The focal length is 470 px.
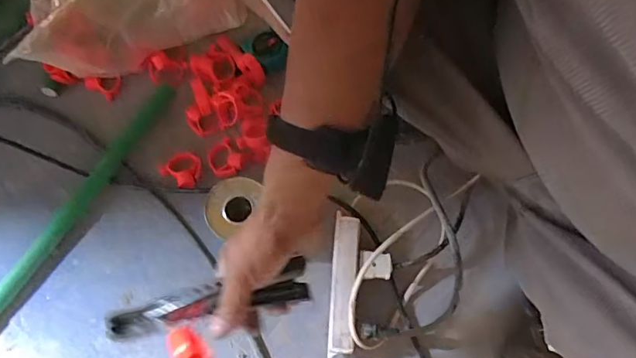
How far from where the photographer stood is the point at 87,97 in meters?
0.73

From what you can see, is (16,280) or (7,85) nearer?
(16,280)

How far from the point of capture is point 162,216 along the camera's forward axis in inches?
26.05

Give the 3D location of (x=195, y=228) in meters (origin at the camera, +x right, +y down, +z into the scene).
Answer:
(-0.178, 0.072, 0.672)

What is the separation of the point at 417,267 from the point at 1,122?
64.8cm

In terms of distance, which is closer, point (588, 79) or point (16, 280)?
point (588, 79)

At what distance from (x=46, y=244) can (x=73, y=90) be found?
9.61 inches

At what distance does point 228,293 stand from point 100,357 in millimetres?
347

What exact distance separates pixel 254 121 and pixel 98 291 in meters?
0.32

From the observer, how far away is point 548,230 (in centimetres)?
40.9

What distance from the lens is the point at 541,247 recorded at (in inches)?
16.52

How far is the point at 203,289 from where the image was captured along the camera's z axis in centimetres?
39.7

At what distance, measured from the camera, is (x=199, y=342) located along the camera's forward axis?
44.7 cm

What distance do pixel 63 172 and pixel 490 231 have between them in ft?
2.03

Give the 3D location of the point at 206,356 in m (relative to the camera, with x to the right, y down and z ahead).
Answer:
(-0.107, 0.171, 0.443)

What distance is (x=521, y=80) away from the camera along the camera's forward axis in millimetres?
354

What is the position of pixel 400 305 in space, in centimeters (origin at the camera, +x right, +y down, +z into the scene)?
(10.9, 16.9, 62.6)

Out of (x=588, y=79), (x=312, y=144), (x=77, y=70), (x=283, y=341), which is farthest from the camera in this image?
(x=77, y=70)

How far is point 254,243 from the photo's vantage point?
1.231ft

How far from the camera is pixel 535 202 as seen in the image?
41.8 centimetres

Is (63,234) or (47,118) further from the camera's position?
(47,118)

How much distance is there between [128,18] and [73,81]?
0.420 ft

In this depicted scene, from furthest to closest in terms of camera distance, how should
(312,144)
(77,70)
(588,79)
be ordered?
1. (77,70)
2. (312,144)
3. (588,79)
